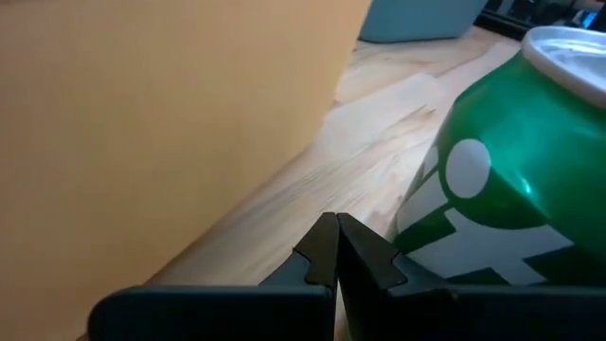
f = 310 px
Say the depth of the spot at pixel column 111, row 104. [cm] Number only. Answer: 7.3
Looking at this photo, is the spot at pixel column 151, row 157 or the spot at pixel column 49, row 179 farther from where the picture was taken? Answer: spot at pixel column 151, row 157
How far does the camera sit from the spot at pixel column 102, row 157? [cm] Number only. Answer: 7.9
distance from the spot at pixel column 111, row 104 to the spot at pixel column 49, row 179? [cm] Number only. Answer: 2.2
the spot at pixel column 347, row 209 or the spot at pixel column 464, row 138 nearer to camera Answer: spot at pixel column 464, row 138
